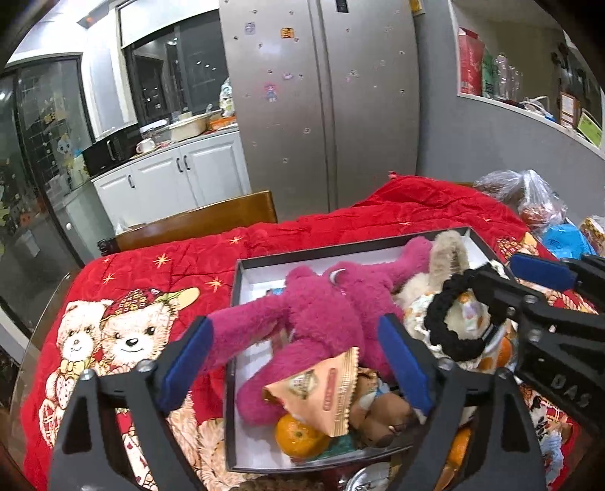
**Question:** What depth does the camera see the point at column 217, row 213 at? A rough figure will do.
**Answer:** 46 cm

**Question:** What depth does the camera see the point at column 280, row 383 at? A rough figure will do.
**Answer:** 13 cm

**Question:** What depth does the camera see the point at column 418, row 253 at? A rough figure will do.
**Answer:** 22 cm

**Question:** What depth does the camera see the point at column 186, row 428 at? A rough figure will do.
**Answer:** 15 cm

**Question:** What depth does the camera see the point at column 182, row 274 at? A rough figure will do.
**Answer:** 31 cm

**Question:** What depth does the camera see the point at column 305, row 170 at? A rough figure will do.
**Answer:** 109 cm

